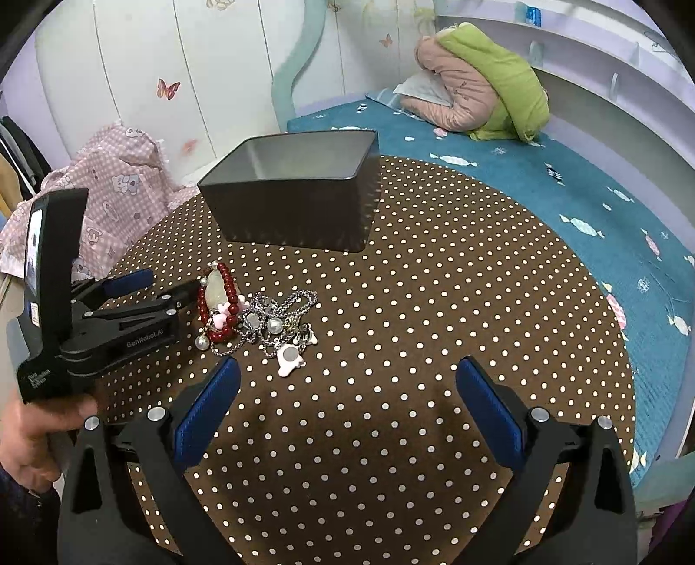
### What's the distance from my viewpoint to the dark open metal box? Measure in centimetres. No need to be exact.
19

### Point to a round table, then give the depth in centimetres.
column 435, row 304, 18 centimeters

### Find the depth of the pale jade pendant. Measure in centimetres. No need to be exact.
19

### Estimate the real-world distance between point column 133, row 235 and the teal bed at pixel column 543, row 174. Measure in centimetres. No need to be exact.
153

